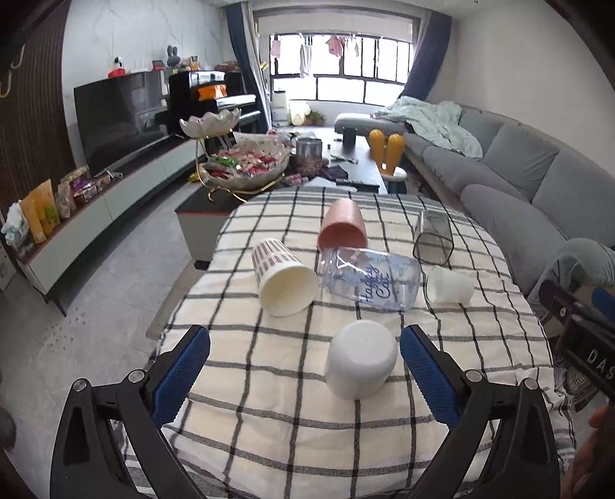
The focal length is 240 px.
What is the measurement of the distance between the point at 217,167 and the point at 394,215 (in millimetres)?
538

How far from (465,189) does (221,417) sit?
133.0 cm

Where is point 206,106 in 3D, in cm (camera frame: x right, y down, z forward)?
(-95.5, -150.2, 180.0)

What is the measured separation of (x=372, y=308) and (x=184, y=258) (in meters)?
1.091

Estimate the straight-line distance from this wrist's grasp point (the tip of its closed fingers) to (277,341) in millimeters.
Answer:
146

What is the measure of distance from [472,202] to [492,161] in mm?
921

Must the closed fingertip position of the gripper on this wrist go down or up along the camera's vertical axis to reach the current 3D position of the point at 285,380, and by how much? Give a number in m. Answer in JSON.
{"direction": "down", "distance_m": 0.091}

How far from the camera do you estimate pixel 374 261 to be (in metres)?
0.267

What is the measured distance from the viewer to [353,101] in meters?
3.841

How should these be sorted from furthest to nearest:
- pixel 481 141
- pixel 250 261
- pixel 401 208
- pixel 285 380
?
pixel 481 141 > pixel 401 208 > pixel 250 261 > pixel 285 380

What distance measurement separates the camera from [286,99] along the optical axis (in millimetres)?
3822

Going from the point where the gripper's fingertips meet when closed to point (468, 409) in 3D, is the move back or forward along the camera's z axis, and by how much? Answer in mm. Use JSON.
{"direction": "back", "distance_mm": 84}

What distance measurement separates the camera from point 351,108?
3.905 metres

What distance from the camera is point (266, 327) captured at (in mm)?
275

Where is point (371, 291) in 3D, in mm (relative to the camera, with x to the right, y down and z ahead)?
(77, 36, 264)

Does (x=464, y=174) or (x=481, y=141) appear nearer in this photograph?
(x=464, y=174)

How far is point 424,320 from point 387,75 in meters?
5.004

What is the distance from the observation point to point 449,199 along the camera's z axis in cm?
118.7

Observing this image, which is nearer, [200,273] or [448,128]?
[200,273]

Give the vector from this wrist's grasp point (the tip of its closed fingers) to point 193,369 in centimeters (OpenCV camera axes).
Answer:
(-4.7, 1.1, -4.6)

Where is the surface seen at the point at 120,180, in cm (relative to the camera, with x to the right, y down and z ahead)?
(-119.7, -52.3, 112.0)

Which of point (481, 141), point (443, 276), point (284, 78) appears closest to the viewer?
point (443, 276)

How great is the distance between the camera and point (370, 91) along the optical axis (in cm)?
364.6

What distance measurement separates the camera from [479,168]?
3.790ft

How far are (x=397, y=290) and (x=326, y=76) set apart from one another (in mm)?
4863

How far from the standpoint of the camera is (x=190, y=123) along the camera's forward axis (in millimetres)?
523

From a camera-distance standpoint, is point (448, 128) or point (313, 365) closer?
point (313, 365)
